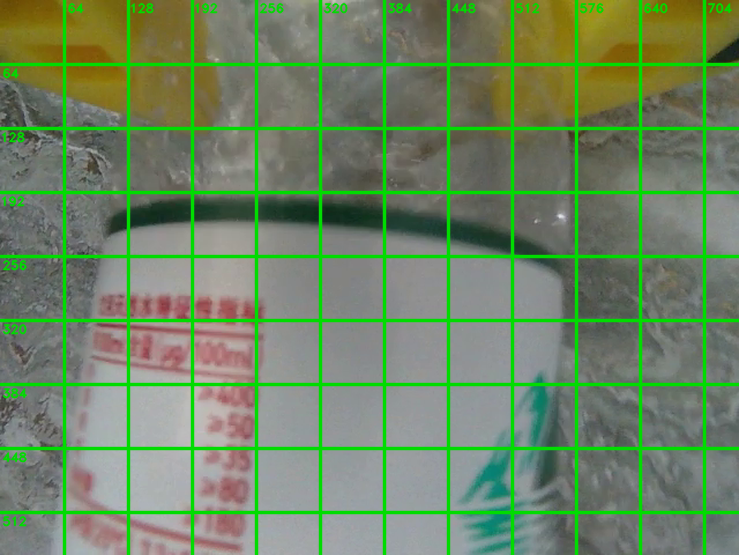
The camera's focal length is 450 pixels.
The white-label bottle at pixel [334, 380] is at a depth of 2.1 inches.
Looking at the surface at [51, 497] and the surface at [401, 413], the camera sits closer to the surface at [401, 413].
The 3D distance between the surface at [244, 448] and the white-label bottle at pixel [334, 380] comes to 0.5 inches.
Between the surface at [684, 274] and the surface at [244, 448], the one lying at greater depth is the surface at [684, 274].
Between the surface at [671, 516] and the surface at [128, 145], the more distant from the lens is the surface at [128, 145].
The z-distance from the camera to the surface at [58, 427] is 5.2 inches.
